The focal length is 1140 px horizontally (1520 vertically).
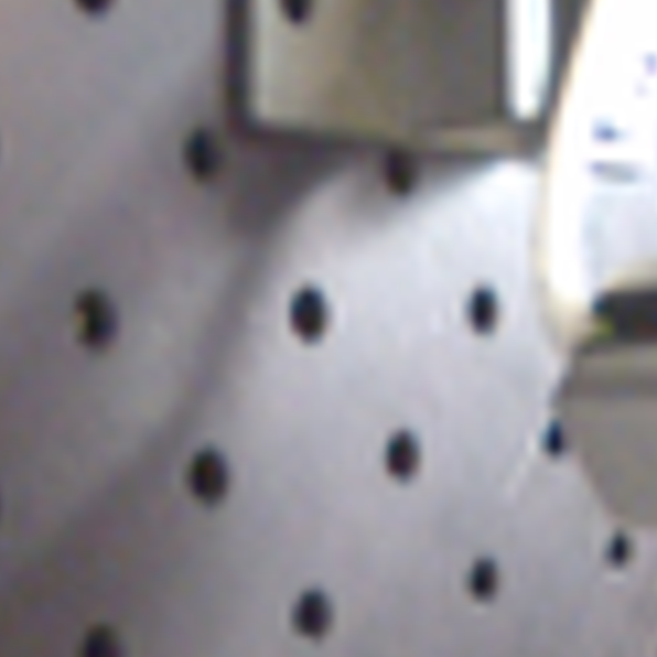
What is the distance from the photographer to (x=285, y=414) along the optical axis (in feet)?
0.56

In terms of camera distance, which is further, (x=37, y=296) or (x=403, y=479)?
(x=403, y=479)

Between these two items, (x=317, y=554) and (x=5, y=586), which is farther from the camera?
(x=317, y=554)

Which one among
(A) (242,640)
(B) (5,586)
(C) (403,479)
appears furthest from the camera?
(C) (403,479)

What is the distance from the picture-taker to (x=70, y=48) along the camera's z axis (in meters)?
0.15

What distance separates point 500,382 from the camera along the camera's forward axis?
0.20 metres

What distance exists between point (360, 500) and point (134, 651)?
0.04m

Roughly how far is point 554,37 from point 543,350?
0.04 metres

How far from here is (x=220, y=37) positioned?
164mm

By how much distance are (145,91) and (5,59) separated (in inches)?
0.82

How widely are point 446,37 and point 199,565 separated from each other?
0.07 meters

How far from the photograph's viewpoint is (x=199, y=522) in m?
0.16

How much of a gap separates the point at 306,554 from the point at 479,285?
4.8 cm

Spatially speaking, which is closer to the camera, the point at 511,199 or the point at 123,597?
the point at 123,597

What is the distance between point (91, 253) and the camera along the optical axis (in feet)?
0.50

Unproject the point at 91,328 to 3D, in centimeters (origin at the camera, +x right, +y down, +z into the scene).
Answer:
(-3.5, 0.0, 16.3)

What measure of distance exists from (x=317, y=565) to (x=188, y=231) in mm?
44

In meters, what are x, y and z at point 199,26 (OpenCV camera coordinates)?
(-0.019, -0.033, 0.162)

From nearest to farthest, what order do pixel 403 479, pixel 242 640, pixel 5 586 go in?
pixel 5 586, pixel 242 640, pixel 403 479

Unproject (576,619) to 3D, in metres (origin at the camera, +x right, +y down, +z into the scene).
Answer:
(0.046, 0.041, 0.206)

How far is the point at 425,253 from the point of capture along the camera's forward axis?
18.5 cm

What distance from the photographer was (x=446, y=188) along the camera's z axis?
0.19 metres

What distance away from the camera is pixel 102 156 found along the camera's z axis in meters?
0.15
